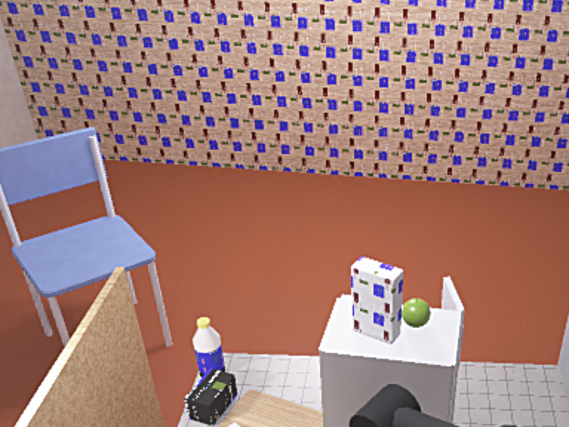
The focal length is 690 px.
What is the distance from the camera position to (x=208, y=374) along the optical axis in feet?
5.698

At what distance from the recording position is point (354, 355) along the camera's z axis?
1304 mm

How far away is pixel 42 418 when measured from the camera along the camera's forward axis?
1.424 m

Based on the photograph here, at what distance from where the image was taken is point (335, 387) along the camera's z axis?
4.462ft

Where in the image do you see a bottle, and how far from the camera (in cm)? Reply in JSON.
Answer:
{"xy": [208, 347], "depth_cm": 174.6}

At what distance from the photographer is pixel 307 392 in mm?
1749

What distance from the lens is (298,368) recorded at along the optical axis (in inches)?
72.11

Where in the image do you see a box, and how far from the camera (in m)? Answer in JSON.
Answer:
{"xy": [377, 300], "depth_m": 1.289}

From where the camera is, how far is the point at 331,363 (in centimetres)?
133.1
